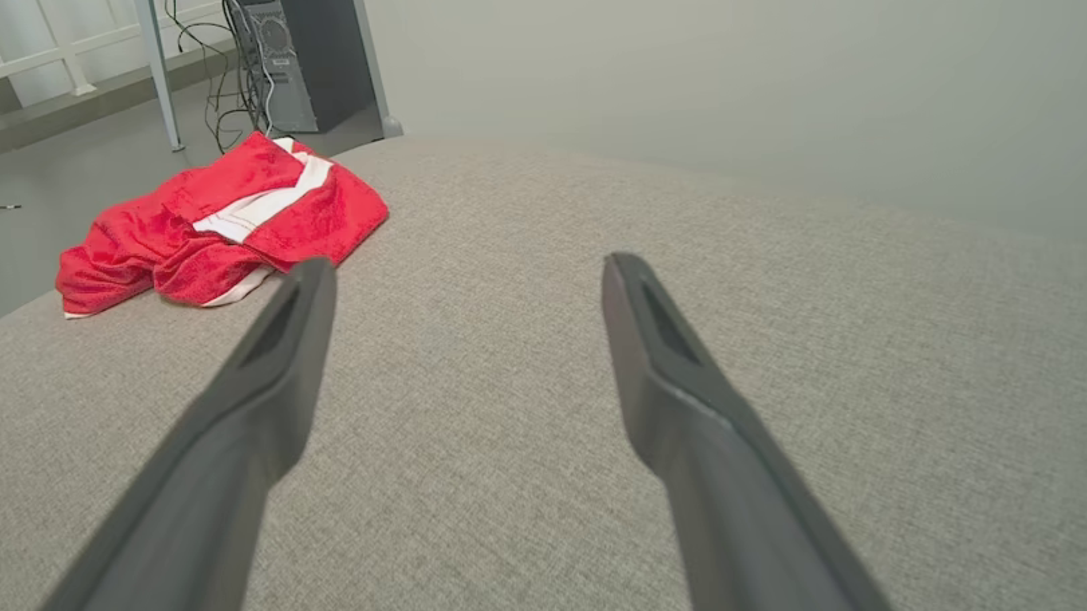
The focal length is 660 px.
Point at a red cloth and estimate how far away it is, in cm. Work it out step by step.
Position in the image: (274, 208)
Endpoints: (57, 285), (355, 176)
Span in pixels = sqrt((355 - 57)^2 + (285 - 176)^2) = 317 px
Real span: about 20.3 cm
Depth = focal length * real span / span in pixels = 660 * 20.3 / 317 = 42.3 cm
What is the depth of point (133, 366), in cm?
35.0
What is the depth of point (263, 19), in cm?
155.4
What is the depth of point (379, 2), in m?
0.964
